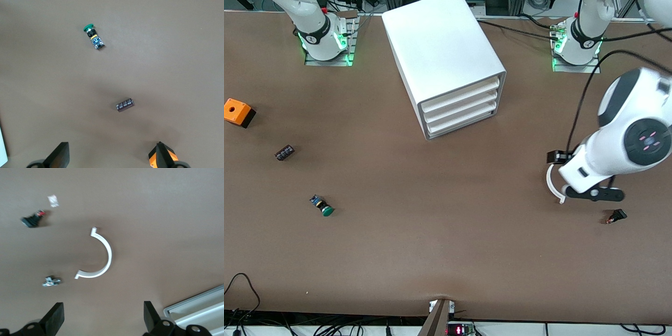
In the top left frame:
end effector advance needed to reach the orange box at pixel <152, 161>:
35.4 cm
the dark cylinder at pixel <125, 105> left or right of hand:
right
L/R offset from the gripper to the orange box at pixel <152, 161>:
12.0 cm right
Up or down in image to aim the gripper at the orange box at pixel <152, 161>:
down
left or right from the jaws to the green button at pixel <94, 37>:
left
